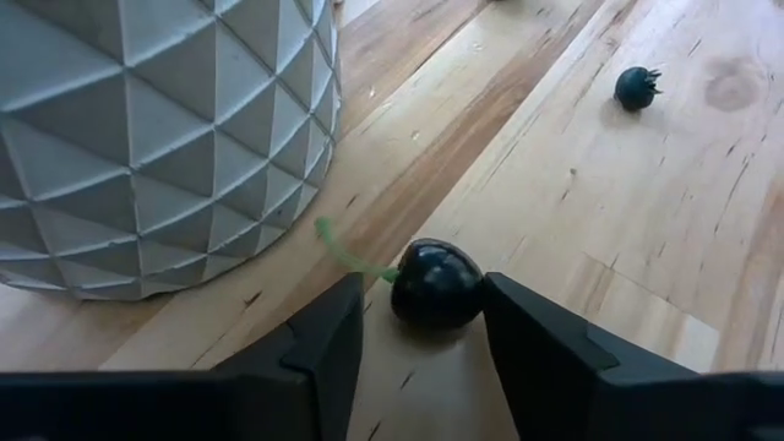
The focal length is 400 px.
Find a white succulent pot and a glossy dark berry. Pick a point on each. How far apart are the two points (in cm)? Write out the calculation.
White succulent pot: pixel (169, 99), depth ~ 6.8 cm
Glossy dark berry: pixel (635, 91), depth ~ 15.1 cm
Gap in the image plane ~ 13.4 cm
Depth gap = 15.1 - 6.8 = 8.3 cm
Straight-line distance = sqrt(gap in the image plane**2 + depth gap**2) = sqrt(13.4**2 + 8.3**2) = 15.8 cm
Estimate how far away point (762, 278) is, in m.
0.122
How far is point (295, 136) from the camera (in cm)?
10.1
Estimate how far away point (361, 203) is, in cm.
13.3
